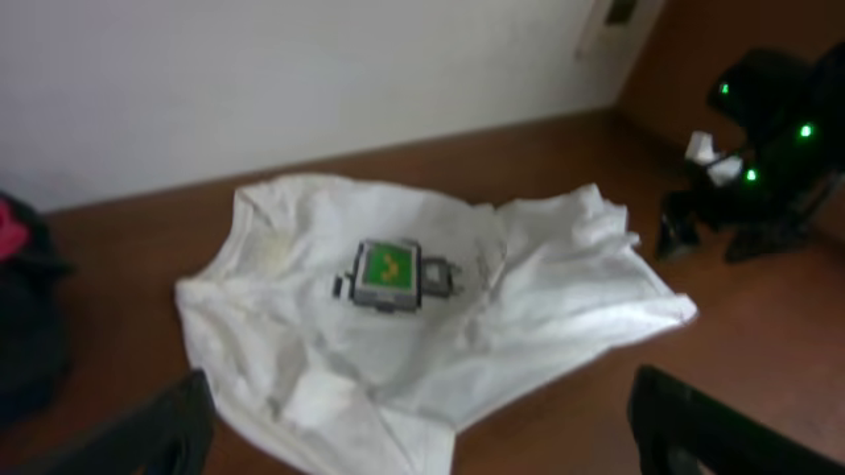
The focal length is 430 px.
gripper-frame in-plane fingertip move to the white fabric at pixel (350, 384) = left: 0.07 m, then down: 0.22 m
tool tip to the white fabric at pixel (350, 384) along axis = 0.22 m
